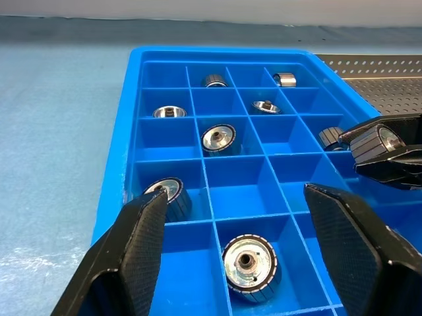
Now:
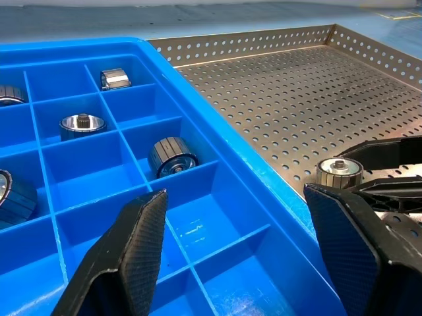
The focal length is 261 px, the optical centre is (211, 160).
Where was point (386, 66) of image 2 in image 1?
out of view
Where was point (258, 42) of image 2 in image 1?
[408, 65]
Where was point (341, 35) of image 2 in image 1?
out of view
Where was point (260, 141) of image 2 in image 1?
hidden
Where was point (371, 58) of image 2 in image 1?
out of view
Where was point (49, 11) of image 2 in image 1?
[217, 26]
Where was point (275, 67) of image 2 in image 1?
[421, 91]
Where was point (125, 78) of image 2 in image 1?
[294, 81]
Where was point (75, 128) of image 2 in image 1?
[263, 108]
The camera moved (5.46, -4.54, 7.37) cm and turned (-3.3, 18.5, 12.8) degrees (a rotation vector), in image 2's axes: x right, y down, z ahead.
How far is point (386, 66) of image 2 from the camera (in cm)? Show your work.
Match in image 1: out of view, so can't triangulate
Estimated depth ~ 46.5 cm
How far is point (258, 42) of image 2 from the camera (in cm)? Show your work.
Match in image 1: (408, 65)
Lens distortion: small
Corrected for the turn = (408, 65) rotated by (3.3, -18.5, -12.8) degrees = (279, 36)
Shift in x = 279 - 258 = 21 px
Pixels from centre = 279 - 211 = 68 px
Depth = (focal length * move right - pixels from centre * move ahead) / shift = (261 * 5.46 - 68 * 7.37) / 21 = (1425.06 - 501.16) / 21 = 923.9 / 21 = 44.0 cm
